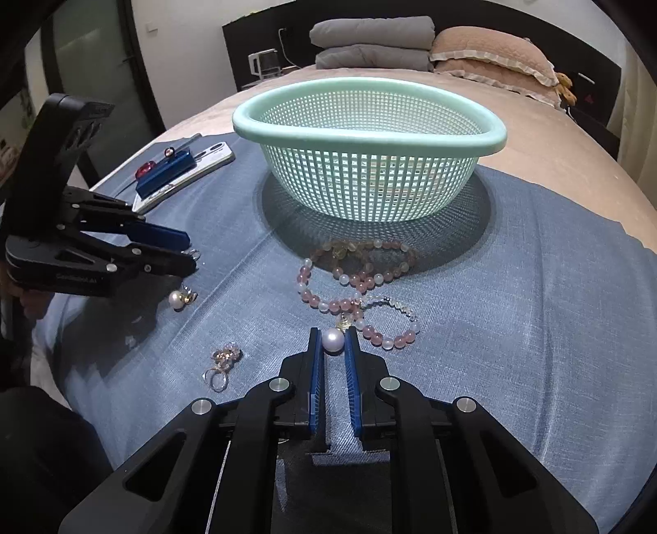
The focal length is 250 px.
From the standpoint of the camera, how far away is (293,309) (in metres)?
0.140

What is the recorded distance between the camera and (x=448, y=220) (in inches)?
6.74

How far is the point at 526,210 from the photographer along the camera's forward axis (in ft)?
0.556

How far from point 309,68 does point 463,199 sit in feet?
4.565

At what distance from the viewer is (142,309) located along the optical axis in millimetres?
151

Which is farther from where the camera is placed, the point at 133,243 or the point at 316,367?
the point at 133,243

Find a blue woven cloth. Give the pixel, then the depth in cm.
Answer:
(513,308), 12.1 cm

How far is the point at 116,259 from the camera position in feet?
0.363

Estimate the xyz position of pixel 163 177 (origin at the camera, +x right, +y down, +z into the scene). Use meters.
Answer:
(-0.214, -0.124, 0.263)

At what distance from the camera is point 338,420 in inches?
3.93

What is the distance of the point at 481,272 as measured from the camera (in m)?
0.141

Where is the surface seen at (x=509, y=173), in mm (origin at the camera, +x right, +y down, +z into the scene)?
(198, -109, 207)

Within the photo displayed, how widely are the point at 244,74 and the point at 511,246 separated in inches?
92.67

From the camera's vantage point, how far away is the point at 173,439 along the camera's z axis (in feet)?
0.161

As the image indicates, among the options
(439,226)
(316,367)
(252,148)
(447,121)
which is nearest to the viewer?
(316,367)

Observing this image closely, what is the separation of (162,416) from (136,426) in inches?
1.06

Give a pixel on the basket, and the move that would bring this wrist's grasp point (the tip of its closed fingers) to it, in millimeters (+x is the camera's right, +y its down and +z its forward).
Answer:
(369,119), offset (47, -209, 116)

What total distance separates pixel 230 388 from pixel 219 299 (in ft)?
0.192

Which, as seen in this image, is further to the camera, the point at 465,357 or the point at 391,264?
the point at 391,264
